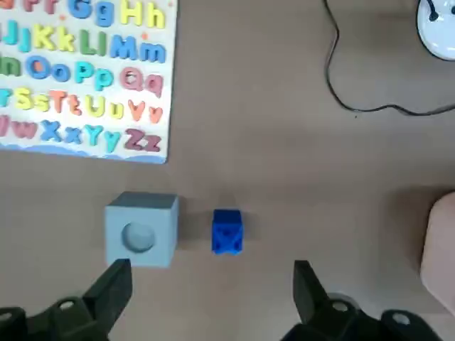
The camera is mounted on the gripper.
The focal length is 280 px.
Prompt: To get to the blue toy in this view, which way must the grey block at (x=141, y=229) slide, left or right? Return JSON.
Response: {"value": "right"}

Prompt: Compared with 80 millimeters, is the blue toy narrower? Return JSON.
Response: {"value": true}

